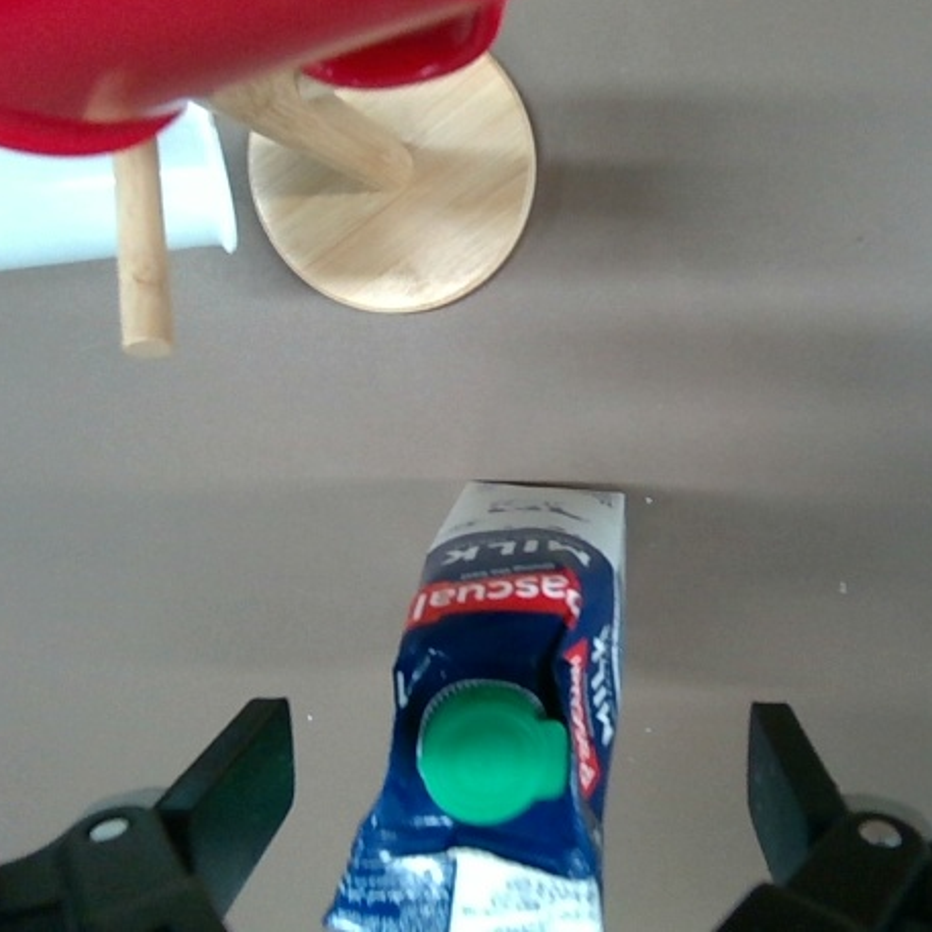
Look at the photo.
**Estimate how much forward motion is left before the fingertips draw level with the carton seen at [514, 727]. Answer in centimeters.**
Approximately 2.0 cm.

